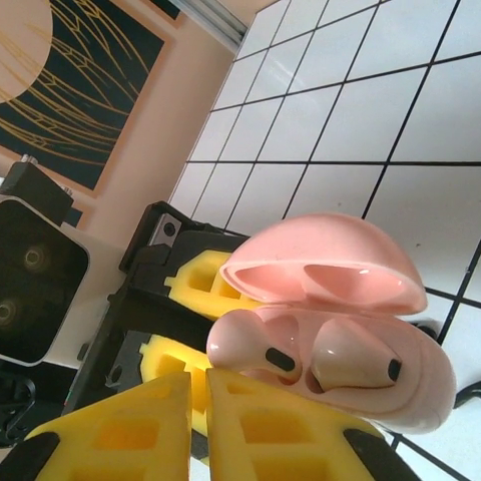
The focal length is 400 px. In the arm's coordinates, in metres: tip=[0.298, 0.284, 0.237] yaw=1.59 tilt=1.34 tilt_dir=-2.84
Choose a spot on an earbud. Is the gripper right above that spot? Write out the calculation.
Earbud: pixel (351, 358)
Where the gripper would land: right of the picture
Error right in the picture: about 0.036 m (measured parallel to the ground, though from here the point appears left of the landing spot)
Error up in the picture: about -0.004 m
Picture right, in the arm's axes = (cos(yaw), sin(yaw)) = (cos(1.59), sin(1.59)) = (-0.019, 1.000)
Picture up, in the arm's axes = (-sin(yaw), cos(yaw)) = (-1.000, -0.019)
Move = error right * picture right + error up * picture up = 0.036 * (-0.019, 1.000) + (-0.004) * (-1.000, -0.019) = (0.003, 0.036) m
Goal = tip + move = (0.298, 0.284) + (0.003, 0.036) = (0.301, 0.320) m
Length of the move = sqrt(0.003^2 + 0.036^2) = 0.036 m
Lined up (within 0.02 m)? 0.036 >= 0.02, so no
